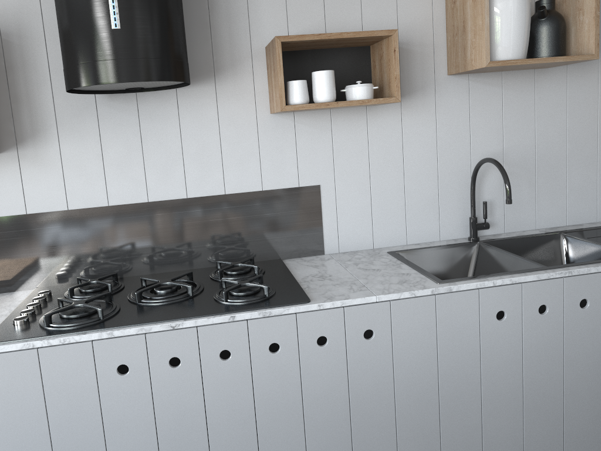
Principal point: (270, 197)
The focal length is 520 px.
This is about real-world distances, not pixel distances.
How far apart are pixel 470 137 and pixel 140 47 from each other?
4.68 ft

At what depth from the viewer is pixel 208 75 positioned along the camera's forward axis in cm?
203

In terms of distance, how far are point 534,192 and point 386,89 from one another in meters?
0.89

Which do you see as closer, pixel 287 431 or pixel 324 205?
pixel 287 431

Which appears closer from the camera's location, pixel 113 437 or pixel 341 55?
pixel 113 437

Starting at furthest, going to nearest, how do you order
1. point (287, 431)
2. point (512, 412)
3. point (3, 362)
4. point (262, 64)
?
point (262, 64) → point (512, 412) → point (287, 431) → point (3, 362)

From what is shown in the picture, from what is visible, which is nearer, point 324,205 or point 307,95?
point 307,95

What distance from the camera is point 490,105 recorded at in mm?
2223

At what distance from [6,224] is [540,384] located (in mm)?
2018

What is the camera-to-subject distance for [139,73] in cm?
160

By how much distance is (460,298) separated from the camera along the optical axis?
5.53 ft

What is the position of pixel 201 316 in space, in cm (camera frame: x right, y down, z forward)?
(-21, 36, 158)

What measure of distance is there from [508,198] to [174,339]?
4.30ft

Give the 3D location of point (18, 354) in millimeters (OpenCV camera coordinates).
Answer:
(-724, 451, 1492)

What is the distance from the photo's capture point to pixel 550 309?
1742mm

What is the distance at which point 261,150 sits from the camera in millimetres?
2098

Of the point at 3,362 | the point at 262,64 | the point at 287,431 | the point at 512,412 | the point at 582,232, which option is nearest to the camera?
the point at 3,362

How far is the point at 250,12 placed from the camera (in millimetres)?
2022

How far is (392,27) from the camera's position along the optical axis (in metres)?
2.12

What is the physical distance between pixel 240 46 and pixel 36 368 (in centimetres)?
133

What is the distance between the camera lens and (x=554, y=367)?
5.82 feet

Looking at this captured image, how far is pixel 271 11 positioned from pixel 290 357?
1300 millimetres

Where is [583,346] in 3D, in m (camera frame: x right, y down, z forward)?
(1.07, 0.51, 1.78)
